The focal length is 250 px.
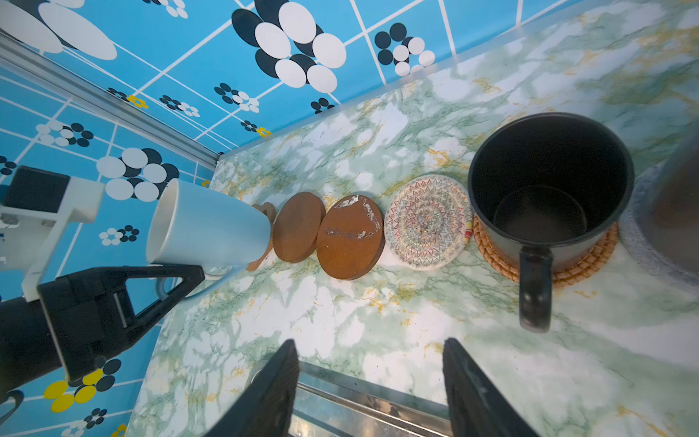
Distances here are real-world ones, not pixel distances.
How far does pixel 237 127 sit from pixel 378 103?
400 mm

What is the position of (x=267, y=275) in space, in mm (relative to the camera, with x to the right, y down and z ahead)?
(-170, 99, 406)

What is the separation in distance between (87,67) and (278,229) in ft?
1.683

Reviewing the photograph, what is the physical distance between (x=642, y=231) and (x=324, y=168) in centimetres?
37.4

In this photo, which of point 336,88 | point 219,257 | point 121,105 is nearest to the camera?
point 219,257

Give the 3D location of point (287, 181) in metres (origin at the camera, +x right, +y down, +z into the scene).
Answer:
(-0.155, -0.055, 0.463)

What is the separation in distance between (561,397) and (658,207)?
14.3cm

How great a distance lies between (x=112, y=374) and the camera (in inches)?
20.96

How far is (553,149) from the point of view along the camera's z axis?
6.84 inches

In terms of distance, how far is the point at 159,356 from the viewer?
50.5cm

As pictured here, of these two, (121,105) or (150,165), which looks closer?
(121,105)

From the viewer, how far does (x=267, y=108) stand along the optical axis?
53.3 centimetres

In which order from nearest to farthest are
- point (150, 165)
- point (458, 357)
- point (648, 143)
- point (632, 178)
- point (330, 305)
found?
point (458, 357), point (632, 178), point (648, 143), point (330, 305), point (150, 165)

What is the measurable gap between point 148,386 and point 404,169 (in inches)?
25.23

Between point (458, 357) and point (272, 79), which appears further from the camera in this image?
point (272, 79)

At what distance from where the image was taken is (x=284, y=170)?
0.482 m

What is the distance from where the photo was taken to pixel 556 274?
20.3 cm

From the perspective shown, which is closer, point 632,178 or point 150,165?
point 632,178

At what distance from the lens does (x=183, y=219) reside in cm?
23.2

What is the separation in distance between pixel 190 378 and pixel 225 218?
1.139ft

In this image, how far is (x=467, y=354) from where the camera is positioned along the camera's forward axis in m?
0.078

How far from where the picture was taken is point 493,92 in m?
0.293

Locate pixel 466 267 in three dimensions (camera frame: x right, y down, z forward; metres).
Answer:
(0.098, 0.053, 0.246)
